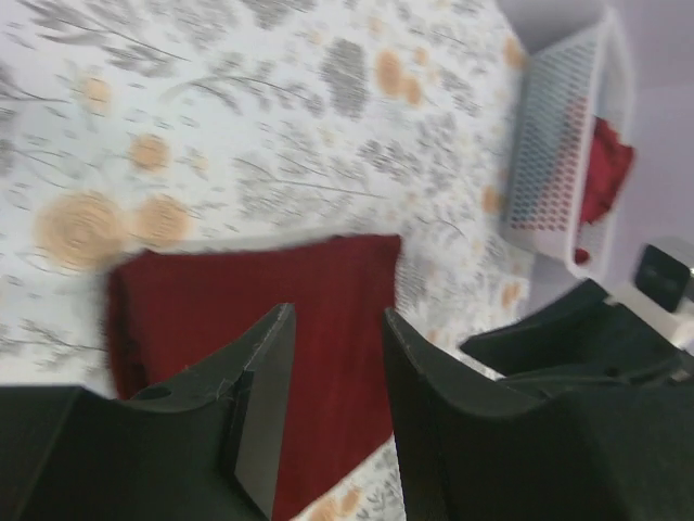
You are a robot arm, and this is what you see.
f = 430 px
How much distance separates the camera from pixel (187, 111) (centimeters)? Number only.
24.4
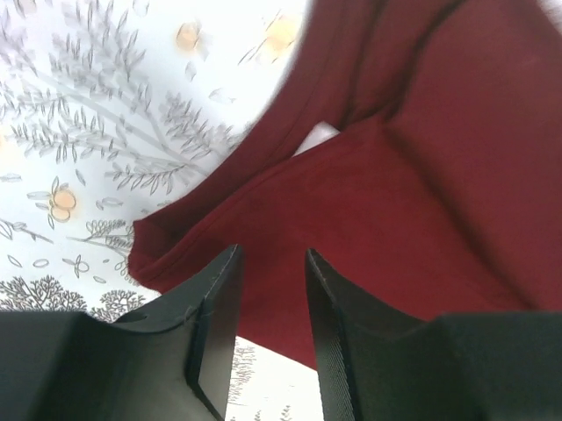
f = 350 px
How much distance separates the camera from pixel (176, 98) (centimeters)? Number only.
16.0
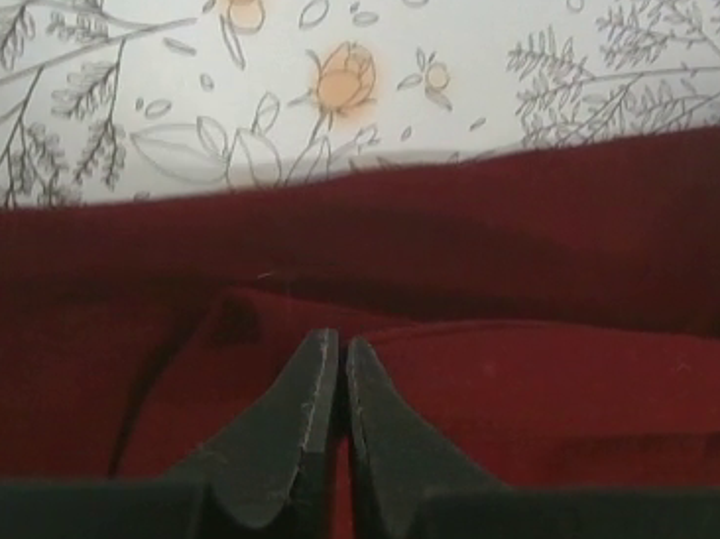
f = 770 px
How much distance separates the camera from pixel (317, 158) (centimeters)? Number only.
21.1
